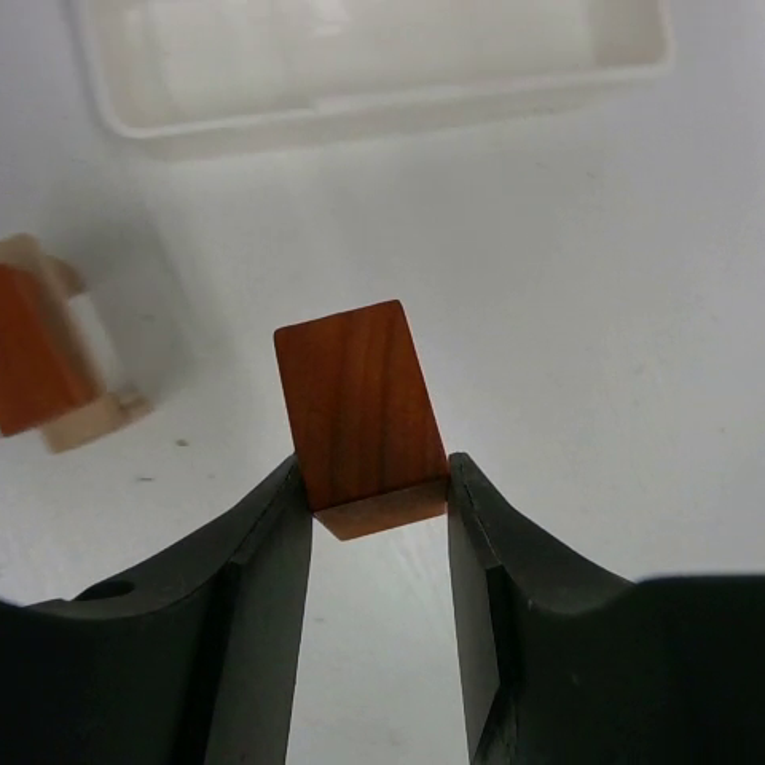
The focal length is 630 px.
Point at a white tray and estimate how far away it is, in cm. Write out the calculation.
Position in the image: (179, 67)
Endpoints: (90, 69), (666, 69)
Size in pixels = 666 - 90 = 576 px
Actual size ≈ 28.6 cm
Depth = focal length · actual size / size in pixels = 630 · 28.6 / 576 = 31.3 cm
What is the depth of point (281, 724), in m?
0.106
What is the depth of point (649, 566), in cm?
41.5
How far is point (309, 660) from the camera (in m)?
0.366
